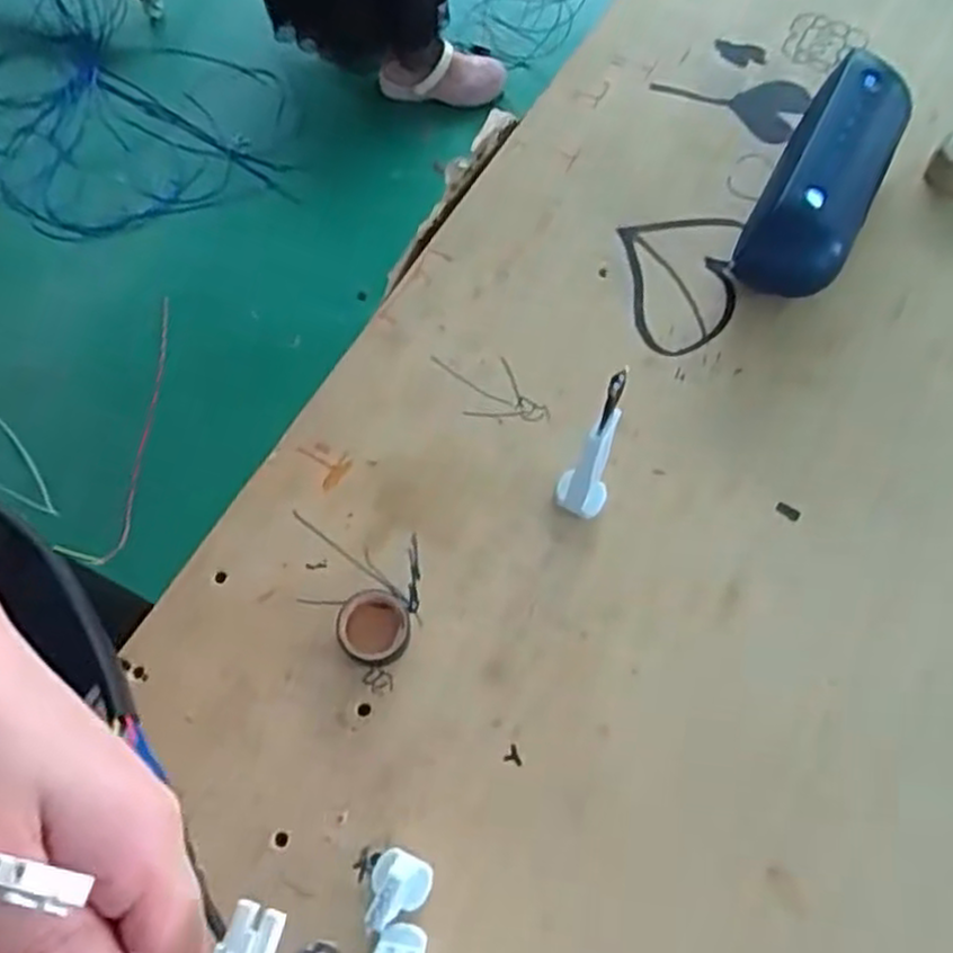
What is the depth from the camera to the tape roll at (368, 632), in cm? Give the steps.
Edges: (373, 589), (373, 666)
Real span parallel to the image plane ≈ 4.2 cm
Span in the image = 666 − 589 = 77 px
Focal length ≈ 830 px
Distance = focal length × real span ÷ span in the image = 830 × 4.2 ÷ 77 = 45.3 cm
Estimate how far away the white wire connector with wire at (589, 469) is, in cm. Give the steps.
Edges: (628, 370), (558, 506)
Real span parallel to the image plane ≈ 7.8 cm
Span in the image = √((628 − 558)² + (506 − 370)²) = 153 px
Distance = focal length × real span ÷ span in the image = 830 × 7.8 ÷ 153 = 42.3 cm
